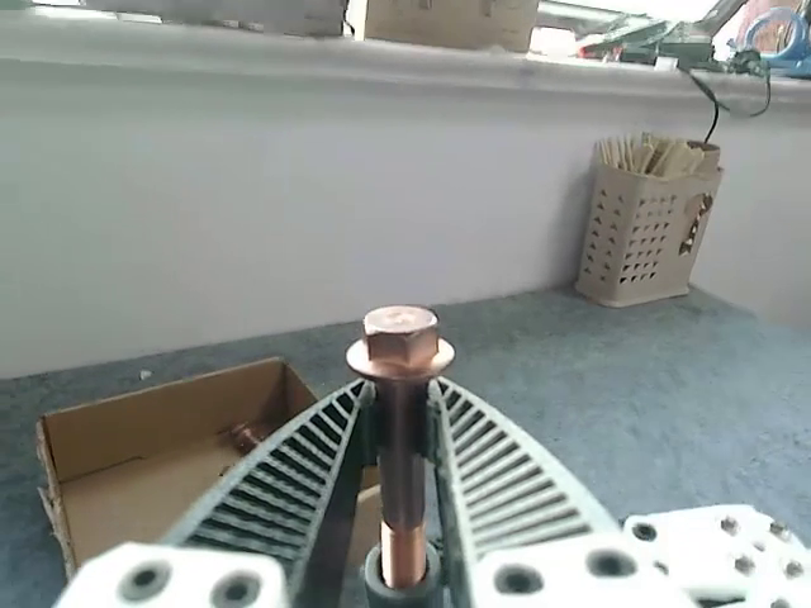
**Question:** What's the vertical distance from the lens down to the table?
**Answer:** It's 26.9 centimeters up.

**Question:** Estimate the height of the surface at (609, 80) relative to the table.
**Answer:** Its height is 24.2 centimeters.

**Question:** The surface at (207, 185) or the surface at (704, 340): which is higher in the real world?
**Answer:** It's the surface at (207, 185).

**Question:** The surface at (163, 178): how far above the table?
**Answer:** It's 15.1 centimeters up.

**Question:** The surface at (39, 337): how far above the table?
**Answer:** It's 3.2 centimeters up.

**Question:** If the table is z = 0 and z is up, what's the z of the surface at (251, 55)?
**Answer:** It's 24.4 centimeters up.

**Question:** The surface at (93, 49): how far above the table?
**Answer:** Its height is 24.2 centimeters.

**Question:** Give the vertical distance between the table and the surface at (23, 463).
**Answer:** It's 0.0 centimeters up.

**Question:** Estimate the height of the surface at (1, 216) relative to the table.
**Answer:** Its height is 12.8 centimeters.

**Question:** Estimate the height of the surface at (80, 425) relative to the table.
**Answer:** It's 4.0 centimeters up.

